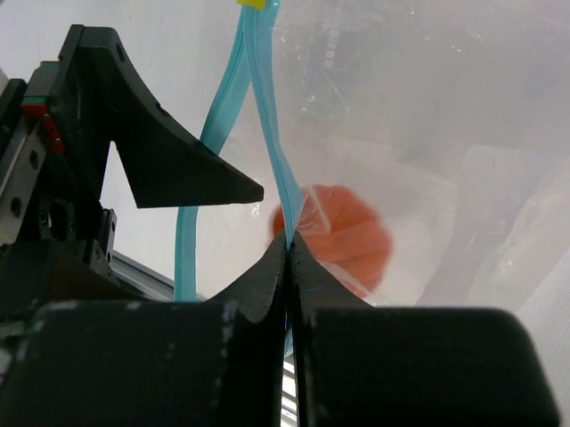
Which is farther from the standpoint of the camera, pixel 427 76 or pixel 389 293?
pixel 389 293

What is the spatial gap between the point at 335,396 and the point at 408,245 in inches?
12.85

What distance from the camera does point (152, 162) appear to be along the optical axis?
0.191 metres

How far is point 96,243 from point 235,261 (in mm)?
250

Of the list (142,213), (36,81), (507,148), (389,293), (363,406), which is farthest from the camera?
(142,213)

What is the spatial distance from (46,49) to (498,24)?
543 millimetres

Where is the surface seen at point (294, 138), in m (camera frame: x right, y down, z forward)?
(0.018, -0.072, 0.369)

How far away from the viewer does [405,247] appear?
0.342m

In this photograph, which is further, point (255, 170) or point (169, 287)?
point (169, 287)

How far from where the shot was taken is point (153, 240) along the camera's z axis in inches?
17.61

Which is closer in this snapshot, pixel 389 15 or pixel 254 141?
pixel 389 15

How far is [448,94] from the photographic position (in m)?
0.313

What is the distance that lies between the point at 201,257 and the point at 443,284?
27.7 cm

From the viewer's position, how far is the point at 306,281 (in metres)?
0.095

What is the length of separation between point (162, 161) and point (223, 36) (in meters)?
0.252

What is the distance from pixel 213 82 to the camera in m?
0.393

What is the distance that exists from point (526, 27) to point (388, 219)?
0.667 ft

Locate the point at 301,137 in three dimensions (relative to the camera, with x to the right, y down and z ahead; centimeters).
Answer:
(2.5, -7.3, 36.6)

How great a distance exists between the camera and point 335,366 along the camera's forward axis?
0.041m

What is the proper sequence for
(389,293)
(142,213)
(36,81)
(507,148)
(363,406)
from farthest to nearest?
1. (142,213)
2. (389,293)
3. (507,148)
4. (36,81)
5. (363,406)

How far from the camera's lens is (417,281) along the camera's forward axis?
34.3cm

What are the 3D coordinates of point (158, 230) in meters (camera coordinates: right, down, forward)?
(-0.153, 0.033, 0.441)

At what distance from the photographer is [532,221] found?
11.80 inches
